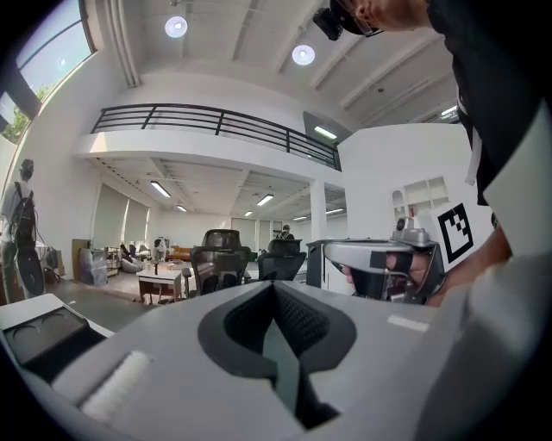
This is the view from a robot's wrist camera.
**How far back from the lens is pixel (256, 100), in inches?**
102.0 inches

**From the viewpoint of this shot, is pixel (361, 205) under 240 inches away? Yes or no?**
Yes

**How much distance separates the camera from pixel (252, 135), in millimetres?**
2438 millimetres

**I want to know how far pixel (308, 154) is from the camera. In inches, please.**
112.8 inches

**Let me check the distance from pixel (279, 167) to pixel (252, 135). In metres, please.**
0.948 metres

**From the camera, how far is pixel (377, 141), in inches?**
83.3 inches

